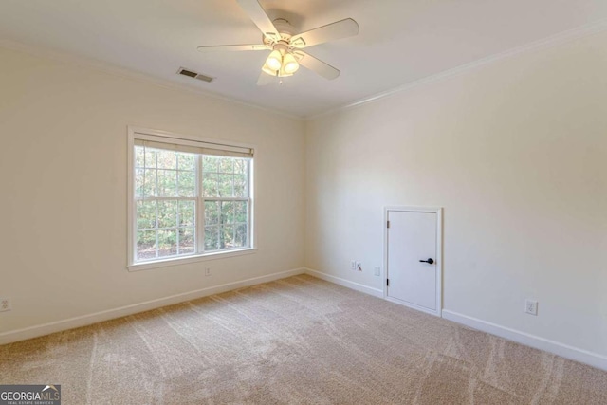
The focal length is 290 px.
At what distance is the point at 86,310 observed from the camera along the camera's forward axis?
3.06 meters

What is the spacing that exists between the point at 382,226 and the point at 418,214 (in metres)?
0.55

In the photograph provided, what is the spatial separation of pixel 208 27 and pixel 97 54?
1.36m

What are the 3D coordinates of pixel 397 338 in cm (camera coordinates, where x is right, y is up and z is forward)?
(93, -134, 282)

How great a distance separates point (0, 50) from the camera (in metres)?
2.62

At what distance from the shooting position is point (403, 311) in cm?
348

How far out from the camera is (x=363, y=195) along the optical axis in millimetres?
4184

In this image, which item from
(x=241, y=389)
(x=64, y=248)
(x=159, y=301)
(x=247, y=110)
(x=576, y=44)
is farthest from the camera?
(x=247, y=110)

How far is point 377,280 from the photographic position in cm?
400

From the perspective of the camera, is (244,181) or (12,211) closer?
(12,211)

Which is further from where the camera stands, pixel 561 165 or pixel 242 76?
pixel 242 76

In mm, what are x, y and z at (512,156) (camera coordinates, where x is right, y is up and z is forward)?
(2045, 454, 2795)

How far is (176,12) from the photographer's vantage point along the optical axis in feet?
7.39

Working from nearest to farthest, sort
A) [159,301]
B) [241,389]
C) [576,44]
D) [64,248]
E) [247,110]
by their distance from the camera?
[241,389], [576,44], [64,248], [159,301], [247,110]

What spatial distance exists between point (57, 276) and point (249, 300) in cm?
207

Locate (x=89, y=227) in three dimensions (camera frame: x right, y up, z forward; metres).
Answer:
(-2.30, -0.27, 3.08)

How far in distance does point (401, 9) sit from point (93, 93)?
124 inches

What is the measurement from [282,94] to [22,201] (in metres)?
3.08

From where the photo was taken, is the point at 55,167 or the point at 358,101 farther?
the point at 358,101

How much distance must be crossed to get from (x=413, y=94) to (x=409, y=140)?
1.86 ft

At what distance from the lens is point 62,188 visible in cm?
291

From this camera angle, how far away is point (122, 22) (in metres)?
2.37

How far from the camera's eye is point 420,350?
8.50 ft
